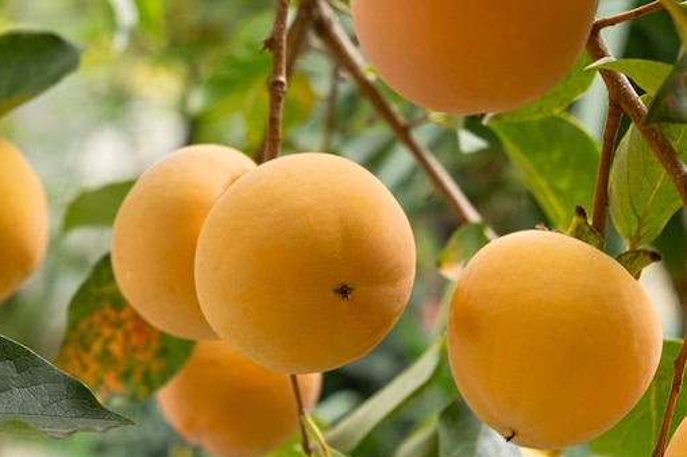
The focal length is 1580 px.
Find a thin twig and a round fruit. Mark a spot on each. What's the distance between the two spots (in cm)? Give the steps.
Thin twig: at (605, 166), depth: about 48.7 cm
Round fruit: at (305, 262), depth: about 46.0 cm
Gap across the image: about 9.8 cm
Depth gap = 48.7 - 46.0 = 2.7 cm
Distance = sqrt(gap across the image^2 + depth gap^2) = sqrt(9.8^2 + 2.7^2) = 10.2 cm
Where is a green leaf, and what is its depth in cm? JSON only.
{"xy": [643, 423], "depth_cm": 56.9}
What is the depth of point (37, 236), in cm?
63.4
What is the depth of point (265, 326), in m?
0.47
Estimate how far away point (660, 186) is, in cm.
52.2
